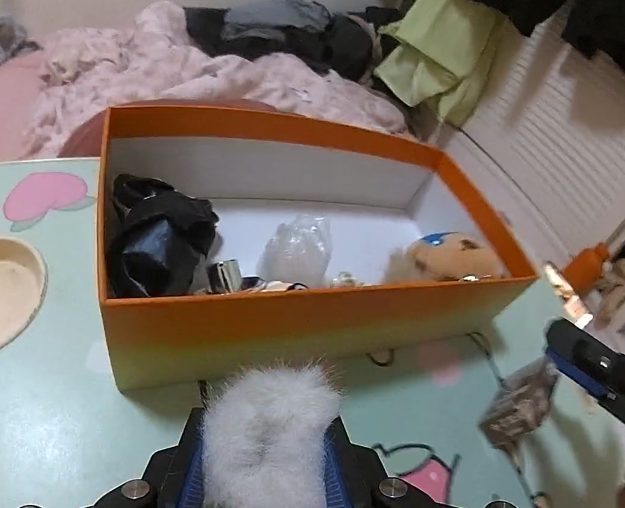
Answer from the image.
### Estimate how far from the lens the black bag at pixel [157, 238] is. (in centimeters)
13.5 centimeters.

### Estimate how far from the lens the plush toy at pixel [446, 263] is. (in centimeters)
18.8 centimeters.

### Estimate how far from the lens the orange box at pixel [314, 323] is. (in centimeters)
13.9 centimeters.

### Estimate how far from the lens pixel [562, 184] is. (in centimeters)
76.1 centimeters.

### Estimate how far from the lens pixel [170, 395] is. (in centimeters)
14.2 centimeters.

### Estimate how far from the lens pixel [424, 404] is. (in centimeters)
18.8 centimeters.

